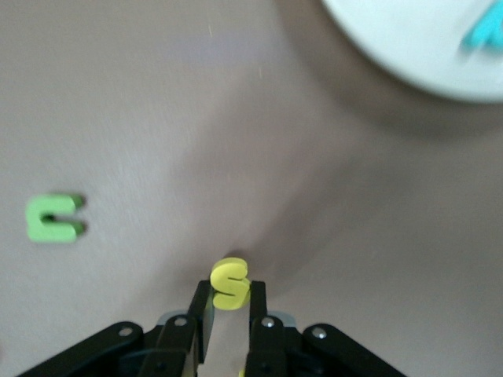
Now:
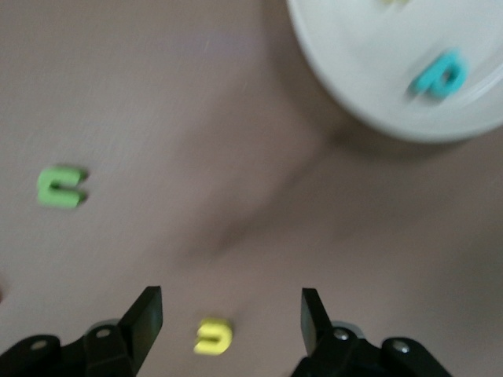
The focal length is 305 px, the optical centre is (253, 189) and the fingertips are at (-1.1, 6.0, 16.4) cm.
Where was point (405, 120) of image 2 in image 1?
[465, 82]
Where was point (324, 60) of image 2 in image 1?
[356, 20]
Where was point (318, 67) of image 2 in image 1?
[350, 28]
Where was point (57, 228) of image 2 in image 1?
[56, 267]
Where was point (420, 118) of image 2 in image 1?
[484, 78]
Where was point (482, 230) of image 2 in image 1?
out of view
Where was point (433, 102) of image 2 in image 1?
[494, 58]
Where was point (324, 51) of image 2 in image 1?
[354, 12]
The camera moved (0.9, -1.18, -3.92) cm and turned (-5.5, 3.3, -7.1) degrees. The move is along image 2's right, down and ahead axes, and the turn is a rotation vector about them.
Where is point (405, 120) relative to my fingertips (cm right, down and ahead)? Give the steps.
Match in image 1: (465, 82)
Lens distortion: small
Without the rotation = (465, 82) rotated by (5.5, -3.3, 7.1) degrees = (460, 79)
Disparity in x = 460 - 405 = 55 px
Pixels from centre = 460 - 253 = 207 px
Depth = (focal length * move right - pixels from centre * move ahead) / disparity = (305 * 0.9 - 207 * (-3.92)) / 55 = (274.5 - (-811.44)) / 55 = 1085.94 / 55 = 19.7 cm
Right of the camera = (x - centre x) * depth / focal length = (405 - 253) * 19.7 / 305 = 9.8 cm
Down from the camera = (y - centre y) * depth / focal length = (120 - 189) * 19.7 / 305 = -4.5 cm
From the fingertips = (right, down, depth) - fingertips = (9.8, -4.5, 19.7) - (-1.1, 6.0, 16.4) = (10.9, -10.5, 3.3) cm
Between the fingers? no
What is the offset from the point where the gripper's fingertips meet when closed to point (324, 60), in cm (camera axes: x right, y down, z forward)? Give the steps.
Match in image 1: (356, 20)
Lens distortion: small
Without the rotation = (356, 20) rotated by (5.5, -3.3, 7.1) degrees = (365, -3)
Disparity in y = -3 - 60 = -63 px
Pixels from centre = -3 - 189 = -192 px
Depth = (focal length * move down - pixels from centre * move ahead) / disparity = (305 * (-1.18) - (-192) * (-3.92)) / (-63) = (-359.9 - 752.64) / (-63) = -1112.54 / (-63) = 17.7 cm
Right of the camera = (x - centre x) * depth / focal length = (324 - 253) * 17.7 / 305 = 4.1 cm
Down from the camera = (y - centre y) * depth / focal length = (60 - 189) * 17.7 / 305 = -7.5 cm
From the fingertips = (right, down, depth) - fingertips = (4.1, -7.5, 17.7) - (-1.1, 6.0, 16.4) = (5.2, -13.5, 1.3) cm
Between the fingers? no
